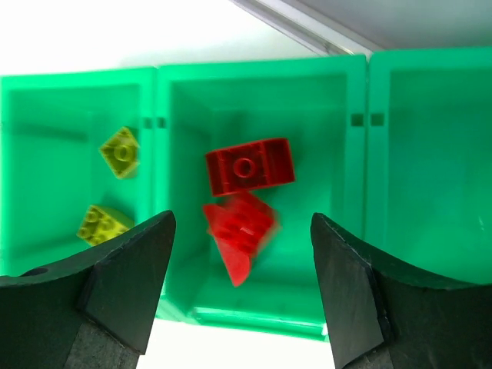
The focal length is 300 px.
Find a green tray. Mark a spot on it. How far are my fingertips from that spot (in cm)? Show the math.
Where the fingertips would meet: at (241, 220), depth ≈ 14.9 cm
Green tray: at (308, 101), depth ≈ 21.0 cm
Forward = object depth − fingertip depth = 21.0 − 14.9 = 6.1 cm
Right of the fingertips ≈ 4.5 cm
Down from the fingertips ≈ -7.5 cm
Straight-line distance = √(forward² + right² + down²) = √(6.1² + 4.5² + (-7.5)²) = 10.7 cm
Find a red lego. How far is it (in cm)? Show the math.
Pixel: (258, 164)
Opposite edges: (208, 174), (291, 158)
Span in pixels = √((291 − 208)² + (174 − 158)²) = 85 px
Physical span ≈ 6.0 cm
Distance = focal length × physical span ÷ span in pixels = 300 × 6.0 ÷ 85 = 21.2 cm
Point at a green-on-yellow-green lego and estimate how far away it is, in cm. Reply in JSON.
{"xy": [104, 223], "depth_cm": 25.2}
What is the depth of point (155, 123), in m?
0.177
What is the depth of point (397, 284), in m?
0.064
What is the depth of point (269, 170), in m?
0.198
